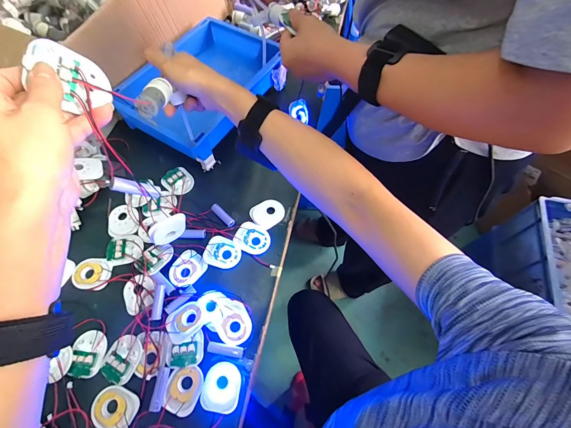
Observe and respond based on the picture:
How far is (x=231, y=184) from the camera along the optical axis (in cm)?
54.5

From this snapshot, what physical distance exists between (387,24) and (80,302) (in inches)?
22.86

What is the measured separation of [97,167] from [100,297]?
0.758ft

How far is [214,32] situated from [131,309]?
0.614m

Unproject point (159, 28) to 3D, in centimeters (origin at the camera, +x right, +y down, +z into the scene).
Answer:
(-25.9, -38.0, 58.8)

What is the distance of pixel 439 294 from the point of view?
23.0 cm

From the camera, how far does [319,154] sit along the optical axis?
31.1cm

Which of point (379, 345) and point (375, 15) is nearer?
point (375, 15)

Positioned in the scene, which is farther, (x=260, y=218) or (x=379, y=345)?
(x=379, y=345)

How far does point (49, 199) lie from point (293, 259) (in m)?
1.128

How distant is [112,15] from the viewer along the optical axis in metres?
0.493

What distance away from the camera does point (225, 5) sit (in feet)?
2.399

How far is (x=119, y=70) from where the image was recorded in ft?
1.737

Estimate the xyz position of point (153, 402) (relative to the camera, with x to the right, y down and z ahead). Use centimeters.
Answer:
(-16.9, 24.2, 36.7)

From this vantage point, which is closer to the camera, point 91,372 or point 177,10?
point 91,372

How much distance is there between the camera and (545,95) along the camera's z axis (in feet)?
0.636

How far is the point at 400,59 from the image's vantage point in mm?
281

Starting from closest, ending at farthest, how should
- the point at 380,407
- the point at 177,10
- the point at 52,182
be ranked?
the point at 52,182, the point at 380,407, the point at 177,10

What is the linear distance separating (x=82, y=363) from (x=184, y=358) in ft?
0.448

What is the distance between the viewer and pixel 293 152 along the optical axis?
0.323 m

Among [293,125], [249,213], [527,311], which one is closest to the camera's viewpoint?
[527,311]

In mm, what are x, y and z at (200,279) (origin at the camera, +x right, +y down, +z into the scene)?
(-134, 103, 453)

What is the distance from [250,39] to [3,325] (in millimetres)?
667
